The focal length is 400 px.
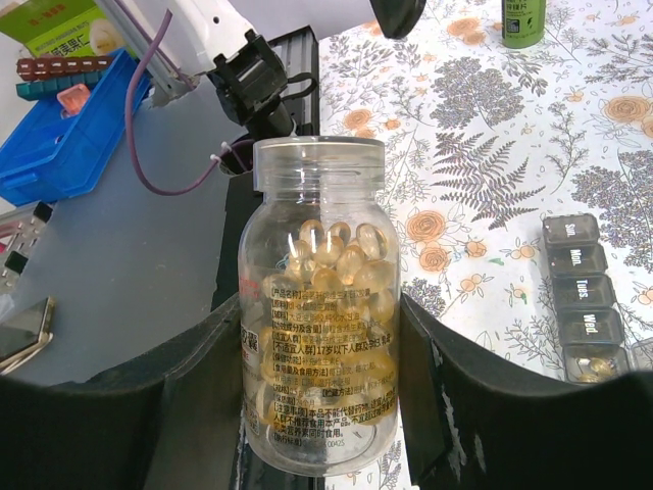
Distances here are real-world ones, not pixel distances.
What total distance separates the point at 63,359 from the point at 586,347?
0.553 meters

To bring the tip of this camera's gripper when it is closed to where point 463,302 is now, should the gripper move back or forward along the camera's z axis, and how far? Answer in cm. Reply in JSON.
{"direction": "forward", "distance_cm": 20.1}

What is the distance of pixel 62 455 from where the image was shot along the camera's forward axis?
0.047 meters

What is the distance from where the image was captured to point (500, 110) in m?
0.462

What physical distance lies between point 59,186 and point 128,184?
0.127 metres

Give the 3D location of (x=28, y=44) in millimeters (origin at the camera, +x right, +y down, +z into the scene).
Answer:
(-649, -445, 862)

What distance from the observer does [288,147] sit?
0.356 feet

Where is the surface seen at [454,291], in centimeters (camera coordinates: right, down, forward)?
(11.4, 3.8, 35.9)

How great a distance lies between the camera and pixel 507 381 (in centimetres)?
6.9

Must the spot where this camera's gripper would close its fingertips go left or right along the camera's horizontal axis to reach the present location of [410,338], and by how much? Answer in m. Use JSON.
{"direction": "right", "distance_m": 0.025}

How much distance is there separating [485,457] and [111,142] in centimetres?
84.8

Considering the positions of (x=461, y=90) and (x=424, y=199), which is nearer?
(x=424, y=199)

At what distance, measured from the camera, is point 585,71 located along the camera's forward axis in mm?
451

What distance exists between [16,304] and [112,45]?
0.608 metres

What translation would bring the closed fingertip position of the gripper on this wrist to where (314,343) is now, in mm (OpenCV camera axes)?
(-2, 6, -43)

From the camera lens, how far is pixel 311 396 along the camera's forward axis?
107mm

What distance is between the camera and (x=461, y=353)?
0.288 ft

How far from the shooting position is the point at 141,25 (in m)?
0.717

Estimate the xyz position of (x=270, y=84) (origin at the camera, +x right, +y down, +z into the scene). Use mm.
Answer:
(-67, -196, 475)

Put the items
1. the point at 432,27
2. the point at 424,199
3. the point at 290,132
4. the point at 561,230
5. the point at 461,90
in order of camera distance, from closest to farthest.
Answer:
the point at 561,230 < the point at 424,199 < the point at 461,90 < the point at 290,132 < the point at 432,27

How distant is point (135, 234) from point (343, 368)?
55.7cm

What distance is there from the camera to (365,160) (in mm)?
112

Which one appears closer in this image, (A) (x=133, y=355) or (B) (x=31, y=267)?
(A) (x=133, y=355)

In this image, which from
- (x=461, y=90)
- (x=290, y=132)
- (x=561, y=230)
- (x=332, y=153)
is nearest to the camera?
(x=332, y=153)

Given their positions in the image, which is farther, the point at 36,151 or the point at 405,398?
the point at 36,151

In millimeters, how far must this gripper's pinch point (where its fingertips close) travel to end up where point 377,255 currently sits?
44

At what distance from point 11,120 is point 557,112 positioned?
1.133 m
